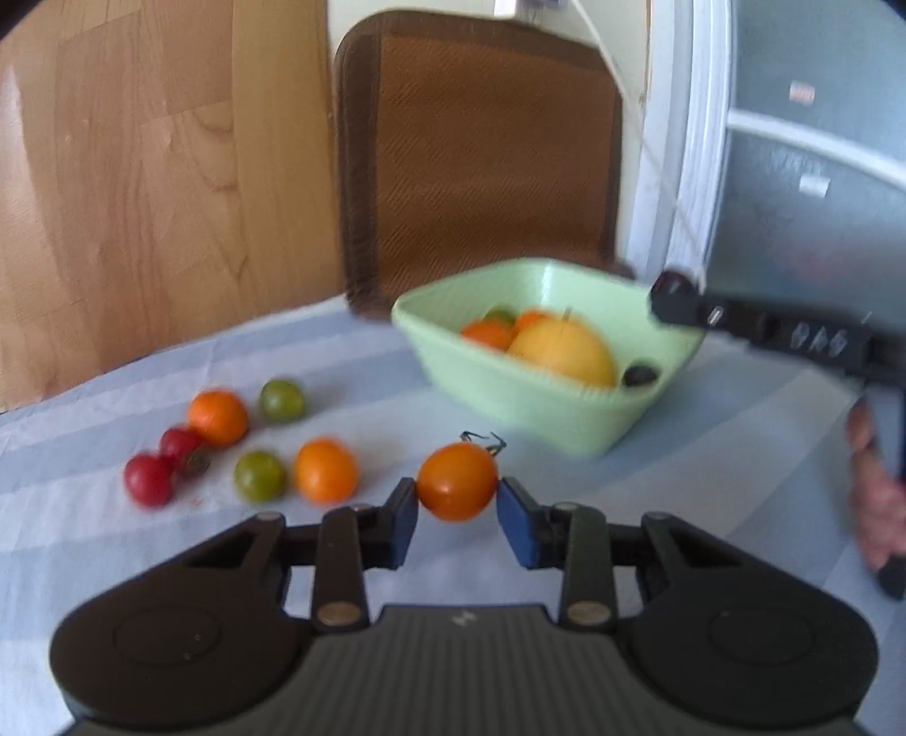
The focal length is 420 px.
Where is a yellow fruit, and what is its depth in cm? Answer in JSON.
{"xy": [567, 349], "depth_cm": 20.7}
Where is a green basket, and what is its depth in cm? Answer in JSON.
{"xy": [583, 423], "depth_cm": 19.6}
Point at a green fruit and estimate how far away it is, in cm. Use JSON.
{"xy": [259, 476], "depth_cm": 17.9}
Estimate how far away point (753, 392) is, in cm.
28.4
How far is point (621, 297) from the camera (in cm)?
31.6
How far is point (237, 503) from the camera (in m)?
0.186
